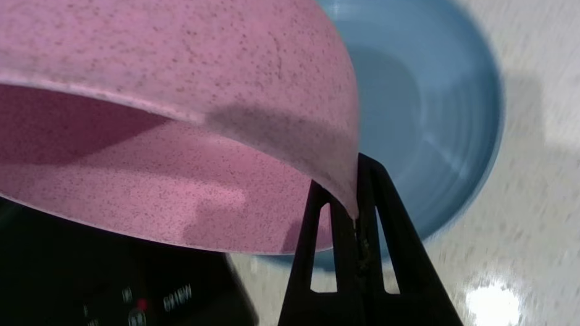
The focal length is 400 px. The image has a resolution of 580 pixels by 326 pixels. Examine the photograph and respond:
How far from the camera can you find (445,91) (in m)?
0.25

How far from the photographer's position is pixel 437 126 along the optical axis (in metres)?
0.25

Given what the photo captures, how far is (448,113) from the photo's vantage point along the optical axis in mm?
243

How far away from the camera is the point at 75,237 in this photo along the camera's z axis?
291 millimetres

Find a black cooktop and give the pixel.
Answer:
[68, 307]

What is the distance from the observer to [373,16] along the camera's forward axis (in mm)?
275

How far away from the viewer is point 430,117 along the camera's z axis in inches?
9.86

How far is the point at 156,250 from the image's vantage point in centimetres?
27.0

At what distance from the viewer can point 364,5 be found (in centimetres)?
27.7

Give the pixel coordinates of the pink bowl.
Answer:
(136, 86)
